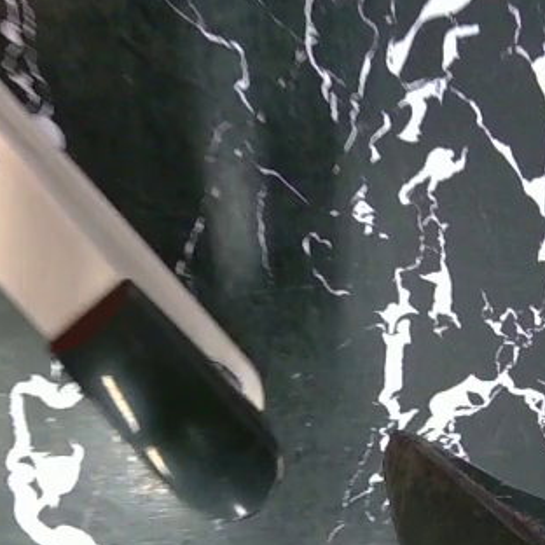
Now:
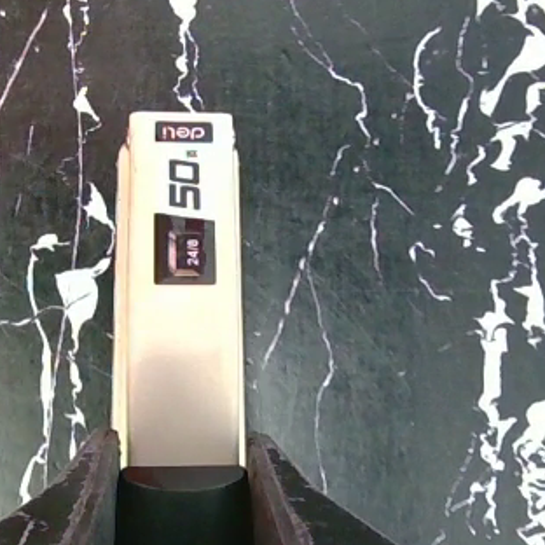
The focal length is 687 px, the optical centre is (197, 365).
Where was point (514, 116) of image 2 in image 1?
[427, 72]
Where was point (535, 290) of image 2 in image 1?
[443, 276]
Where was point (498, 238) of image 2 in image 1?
[404, 221]
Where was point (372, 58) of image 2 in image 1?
[253, 9]
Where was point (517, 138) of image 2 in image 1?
[429, 101]
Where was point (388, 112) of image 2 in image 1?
[275, 79]
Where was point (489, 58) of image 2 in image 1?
[399, 0]
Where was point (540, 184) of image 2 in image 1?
[454, 154]
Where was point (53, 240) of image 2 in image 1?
out of view
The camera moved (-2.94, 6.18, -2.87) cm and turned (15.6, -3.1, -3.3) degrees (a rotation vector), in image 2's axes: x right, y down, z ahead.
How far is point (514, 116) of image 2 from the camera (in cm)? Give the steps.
Same point in image 1: (427, 72)
Lens distortion: small
Corrected for the turn = (427, 72) rotated by (-15.6, 3.1, 3.3) degrees = (462, 285)
Shift in y = 285 - 116 = 169 px
Pixels from centre = 285 - 365 = -80 px
Depth = (focal length · move down - pixels from centre · move ahead) / shift = (687 · 6.18 - (-80) · (-2.87)) / 169 = (4245.66 - 229.6) / 169 = 4016.06 / 169 = 23.8 cm
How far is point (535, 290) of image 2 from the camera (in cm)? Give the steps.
Same point in image 1: (443, 276)
Lens distortion: small
Corrected for the turn = (443, 276) rotated by (-15.6, 3.1, 3.3) degrees = (487, 480)
Shift in y = 480 - 290 = 190 px
Pixels from centre = 480 - 365 = 115 px
Depth = (focal length · move down - pixels from centre · move ahead) / shift = (687 · 6.18 - 115 · (-2.87)) / 190 = (4245.66 - (-330.05)) / 190 = 4575.71 / 190 = 24.1 cm
